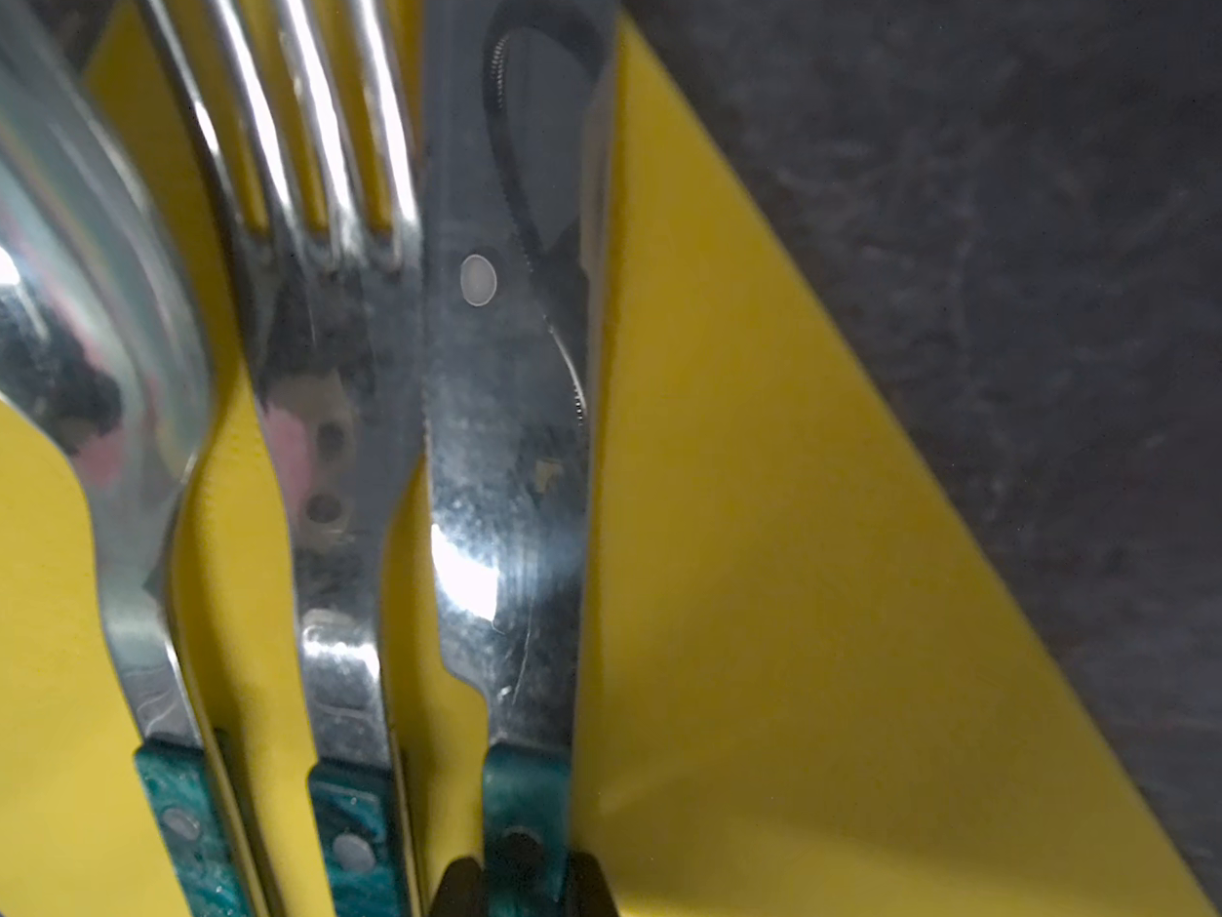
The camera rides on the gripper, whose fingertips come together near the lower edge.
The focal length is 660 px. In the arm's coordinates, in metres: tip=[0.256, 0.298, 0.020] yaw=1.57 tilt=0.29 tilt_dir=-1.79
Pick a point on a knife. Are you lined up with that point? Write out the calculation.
Knife: pixel (520, 32)
Going straight down, the gripper lands at: (519, 905)
Gap right in the picture: about 0.000 m
Gap up in the picture: about 0.098 m
Picture right, in the arm's axes = (cos(yaw), sin(yaw)) = (cos(1.57), sin(1.57)) = (0.001, 1.000)
Picture up, in the arm's axes = (-sin(yaw), cos(yaw)) = (-1.000, 0.001)
Move = gap right * picture right + gap up * picture up = 0.000 * (0.001, 1.000) + 0.098 * (-1.000, 0.001) = (-0.098, 0.000) m
Goal = tip + move = (0.256, 0.298) + (-0.098, 0.000) = (0.158, 0.298) m
Distance to move = sqrt((-0.098)^2 + 0.000^2) = 0.098 m
Lined up (within 0.02 m)? 0.098 >= 0.02, so no
